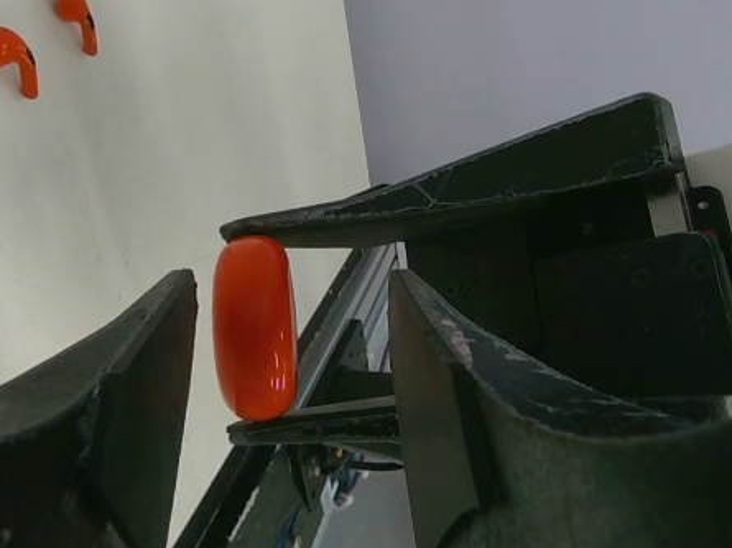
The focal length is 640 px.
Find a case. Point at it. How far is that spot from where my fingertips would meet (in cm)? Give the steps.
Where the fingertips would meet: at (289, 277), depth ≈ 14.9 cm
Case: at (254, 328), depth ≈ 15.5 cm
Forward = object depth - fingertip depth = 15.5 - 14.9 = 0.6 cm
Right of the fingertips ≈ -0.9 cm
Down from the fingertips ≈ 1.3 cm
Straight-line distance = √(forward² + right² + down²) = √(0.6² + (-0.9)² + 1.3²) = 1.7 cm
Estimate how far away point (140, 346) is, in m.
0.095
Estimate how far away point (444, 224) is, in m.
0.195
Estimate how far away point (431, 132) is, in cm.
77.1
